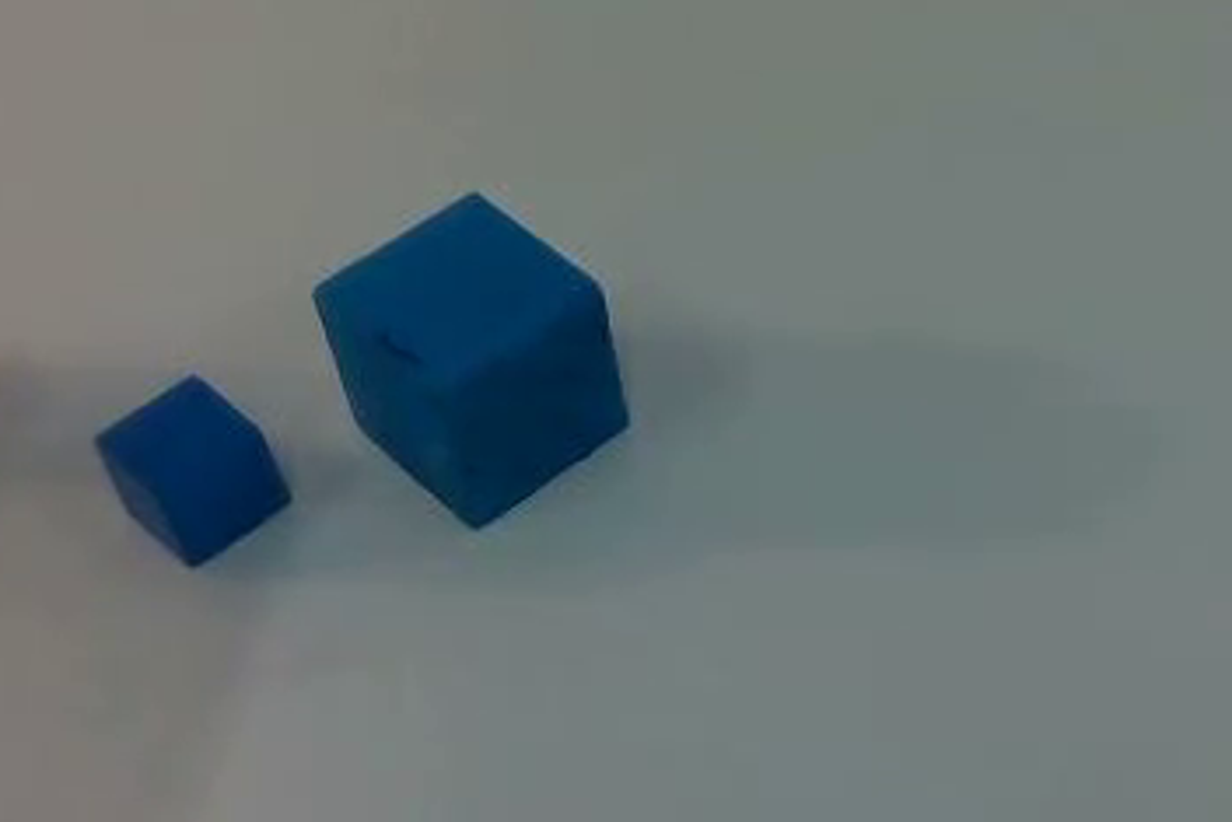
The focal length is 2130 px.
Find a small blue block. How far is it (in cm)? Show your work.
Location: (190, 463)
Edges: (150, 404), (236, 536)
Size in the image = sqrt((236 - 150)^2 + (536 - 404)^2) = 158 px
Real size: about 3.6 cm
Distance = focal length * real size / size in the image = 2130 * 3.6 / 158 = 48.5 cm
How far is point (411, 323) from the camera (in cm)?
48.9
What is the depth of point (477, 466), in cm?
49.8
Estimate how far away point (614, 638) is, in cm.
48.8
